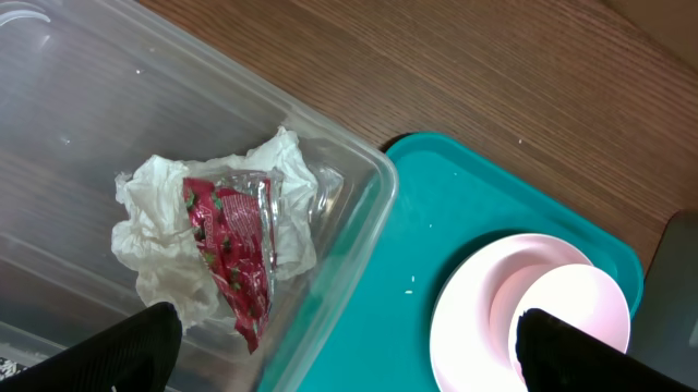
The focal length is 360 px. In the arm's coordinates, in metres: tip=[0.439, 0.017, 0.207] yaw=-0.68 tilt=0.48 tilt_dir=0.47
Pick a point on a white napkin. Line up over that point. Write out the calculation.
White napkin: pixel (154, 245)
Spot straight below the gripper: (300, 235)
Gap right in the picture ≈ -0.101 m
Gap up in the picture ≈ -0.005 m
Picture right, in the arm's axes = (cos(yaw), sin(yaw)) = (cos(-0.68), sin(-0.68)) = (0.778, -0.629)
Picture up, in the arm's axes = (-sin(yaw), cos(yaw)) = (0.629, 0.778)
Move = gap right × picture right + gap up × picture up = -0.101 × (0.778, -0.629) + (-0.005) × (0.629, 0.778) = (-0.082, 0.060) m
Target = tip + move = (0.439, 0.017) + (-0.082, 0.060) = (0.357, 0.077) m
Distance to move = √((-0.082)² + 0.060²) = 0.102 m
Lined up already (within 0.02 m)? 0.102 ≥ 0.02, so no
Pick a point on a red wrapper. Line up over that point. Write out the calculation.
Red wrapper: pixel (231, 203)
Spot straight below the gripper: (300, 235)
Gap right in the picture ≈ -0.046 m
Gap up in the picture ≈ 0.026 m
Picture right, in the arm's axes = (cos(yaw), sin(yaw)) = (cos(-0.68), sin(-0.68)) = (0.778, -0.629)
Picture up, in the arm's axes = (-sin(yaw), cos(yaw)) = (0.629, 0.778)
Move = gap right × picture right + gap up × picture up = -0.046 × (0.778, -0.629) + 0.026 × (0.629, 0.778) = (-0.019, 0.049) m
Target = tip + move = (0.439, 0.017) + (-0.019, 0.049) = (0.420, 0.066) m
Distance to move = √((-0.019)² + 0.049²) = 0.053 m
Lined up already (within 0.02 m)? 0.053 ≥ 0.02, so no
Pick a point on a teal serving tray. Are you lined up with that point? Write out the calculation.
Teal serving tray: pixel (466, 205)
Spot straight below the gripper: (300, 235)
Gap right in the picture ≈ 0.155 m
Gap up in the picture ≈ 0.021 m
Picture right, in the arm's axes = (cos(yaw), sin(yaw)) = (cos(-0.68), sin(-0.68)) = (0.778, -0.629)
Picture up, in the arm's axes = (-sin(yaw), cos(yaw)) = (0.629, 0.778)
Move = gap right × picture right + gap up × picture up = 0.155 × (0.778, -0.629) + 0.021 × (0.629, 0.778) = (0.134, -0.081) m
Target = tip + move = (0.439, 0.017) + (0.134, -0.081) = (0.573, -0.064) m
Distance to move = √(0.134² + (-0.081)²) = 0.157 m
Lined up (within 0.02 m)? 0.157 ≥ 0.02, so no
